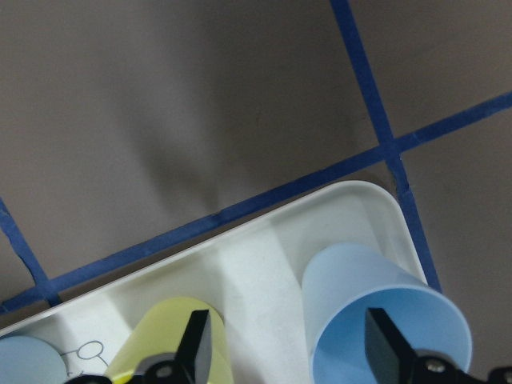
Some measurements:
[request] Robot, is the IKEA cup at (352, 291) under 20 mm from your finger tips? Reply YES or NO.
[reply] NO
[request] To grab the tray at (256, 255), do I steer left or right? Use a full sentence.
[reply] Aligning the TCP with the tray at (256, 255) requires a shift to the left.
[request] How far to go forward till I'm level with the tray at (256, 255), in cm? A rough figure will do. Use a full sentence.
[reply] Along the tool axis, the tray at (256, 255) sits beyond the tool tip by 8 cm.
